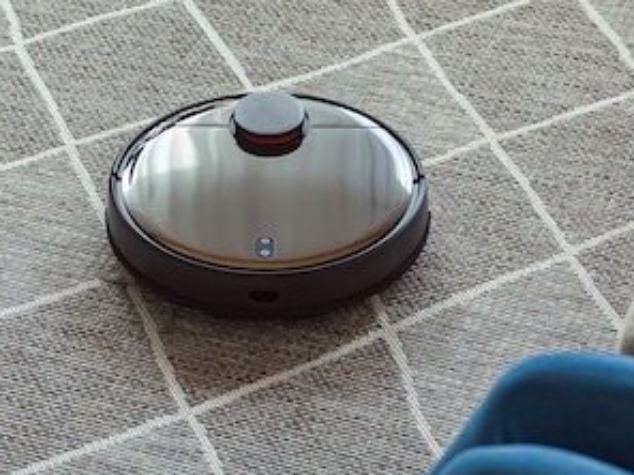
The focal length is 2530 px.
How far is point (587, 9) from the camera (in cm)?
321.4
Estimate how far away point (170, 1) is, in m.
3.202
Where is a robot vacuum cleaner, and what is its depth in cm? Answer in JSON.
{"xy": [266, 204], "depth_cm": 271.1}
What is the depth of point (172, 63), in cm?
309.4
